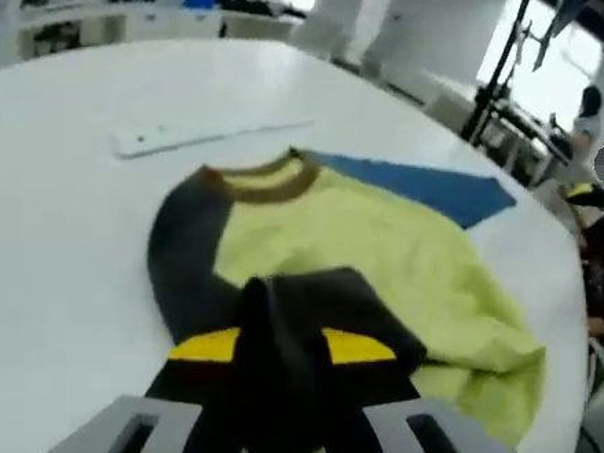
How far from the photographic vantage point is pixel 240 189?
0.26 meters

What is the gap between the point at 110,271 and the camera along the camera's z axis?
17.0 centimetres

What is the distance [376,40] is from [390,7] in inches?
31.91

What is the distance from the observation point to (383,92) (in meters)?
0.76

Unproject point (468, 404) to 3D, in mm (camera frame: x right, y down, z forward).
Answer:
(121, 128, 155)

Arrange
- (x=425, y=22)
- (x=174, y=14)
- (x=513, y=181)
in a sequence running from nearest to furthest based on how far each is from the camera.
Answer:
1. (x=513, y=181)
2. (x=174, y=14)
3. (x=425, y=22)

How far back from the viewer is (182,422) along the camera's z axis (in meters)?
0.05

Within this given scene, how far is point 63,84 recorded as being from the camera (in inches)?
13.56

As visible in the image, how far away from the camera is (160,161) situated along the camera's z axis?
27.1 cm

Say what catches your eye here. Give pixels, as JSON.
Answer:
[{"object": "garment", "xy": [365, 263]}]

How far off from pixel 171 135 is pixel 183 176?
8.0cm

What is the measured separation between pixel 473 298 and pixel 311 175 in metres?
0.21

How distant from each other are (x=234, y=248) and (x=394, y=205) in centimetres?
19.2

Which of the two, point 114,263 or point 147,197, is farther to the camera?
point 147,197

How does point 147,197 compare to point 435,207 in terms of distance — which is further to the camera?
point 435,207

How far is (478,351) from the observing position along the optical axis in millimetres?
165

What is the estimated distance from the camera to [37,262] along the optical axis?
5.84 inches

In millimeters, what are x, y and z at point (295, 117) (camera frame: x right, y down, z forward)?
(-9, -168, 432)
